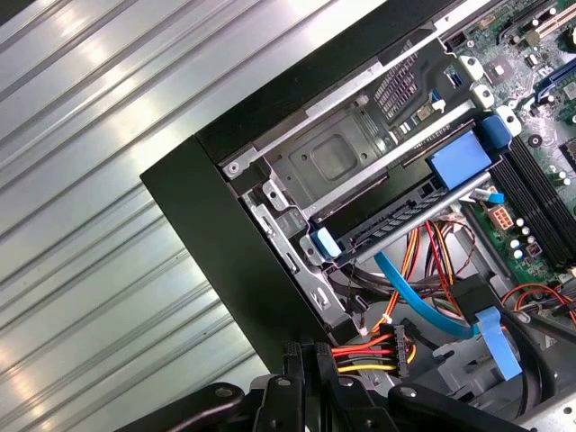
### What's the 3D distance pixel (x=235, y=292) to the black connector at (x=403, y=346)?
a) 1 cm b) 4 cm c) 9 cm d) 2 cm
c

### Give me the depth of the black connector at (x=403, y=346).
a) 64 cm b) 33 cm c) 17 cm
c

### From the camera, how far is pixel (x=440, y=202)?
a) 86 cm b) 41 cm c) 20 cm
c

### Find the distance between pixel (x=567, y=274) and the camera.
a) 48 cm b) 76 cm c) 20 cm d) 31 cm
d

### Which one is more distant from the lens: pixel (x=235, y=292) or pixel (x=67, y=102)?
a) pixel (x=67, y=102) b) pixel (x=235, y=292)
a

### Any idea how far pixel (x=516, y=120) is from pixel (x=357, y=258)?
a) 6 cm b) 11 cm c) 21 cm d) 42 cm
b

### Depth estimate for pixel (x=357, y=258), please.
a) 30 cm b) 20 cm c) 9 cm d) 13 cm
b

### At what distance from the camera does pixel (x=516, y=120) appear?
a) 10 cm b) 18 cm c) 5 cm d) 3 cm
b

